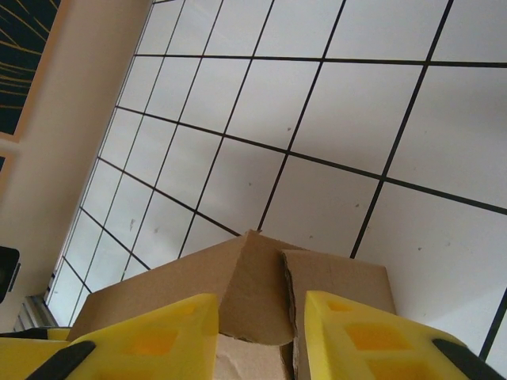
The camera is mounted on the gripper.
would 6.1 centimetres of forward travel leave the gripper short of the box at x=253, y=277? No
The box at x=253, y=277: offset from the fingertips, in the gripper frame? Left 0.2 centimetres, down 2.3 centimetres and forward 4.0 centimetres
